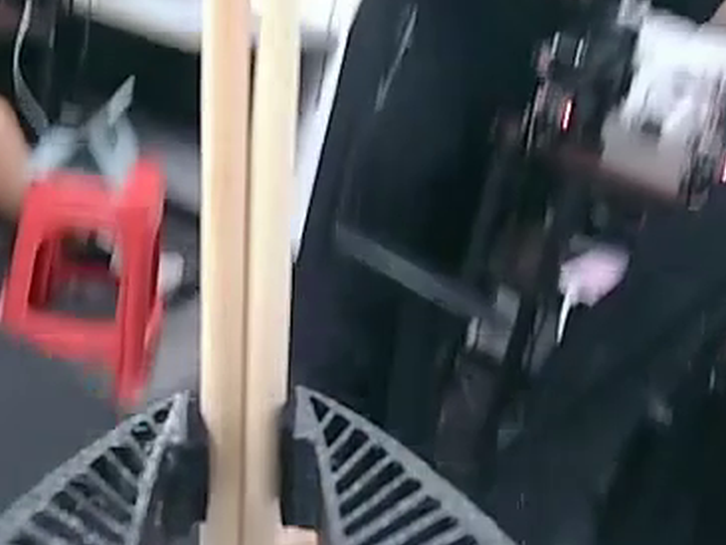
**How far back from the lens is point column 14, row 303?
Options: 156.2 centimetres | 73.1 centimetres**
156.2 centimetres

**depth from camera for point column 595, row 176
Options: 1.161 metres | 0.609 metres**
1.161 metres

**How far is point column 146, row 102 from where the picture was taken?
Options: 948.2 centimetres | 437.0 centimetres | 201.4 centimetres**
201.4 centimetres

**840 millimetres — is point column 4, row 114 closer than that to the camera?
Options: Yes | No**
No

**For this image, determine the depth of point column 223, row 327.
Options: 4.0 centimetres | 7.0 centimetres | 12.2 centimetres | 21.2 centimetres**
12.2 centimetres

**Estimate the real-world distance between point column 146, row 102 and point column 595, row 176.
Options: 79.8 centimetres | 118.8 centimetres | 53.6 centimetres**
118.8 centimetres

